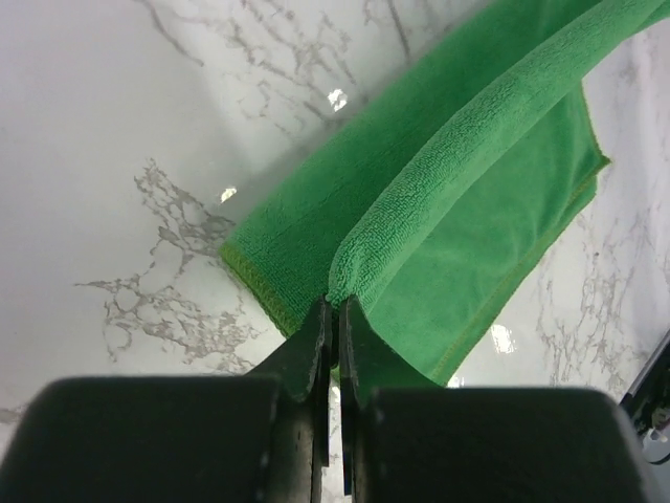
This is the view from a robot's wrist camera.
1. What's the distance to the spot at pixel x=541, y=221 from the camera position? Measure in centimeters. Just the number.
31.7
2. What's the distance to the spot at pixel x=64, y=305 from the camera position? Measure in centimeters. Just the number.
15.7
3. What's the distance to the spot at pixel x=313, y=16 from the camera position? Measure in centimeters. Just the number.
19.4
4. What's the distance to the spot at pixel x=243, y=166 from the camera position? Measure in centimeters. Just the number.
18.7
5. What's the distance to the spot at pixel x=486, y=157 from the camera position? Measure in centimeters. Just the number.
18.2
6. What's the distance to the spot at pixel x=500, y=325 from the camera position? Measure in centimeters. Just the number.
32.5
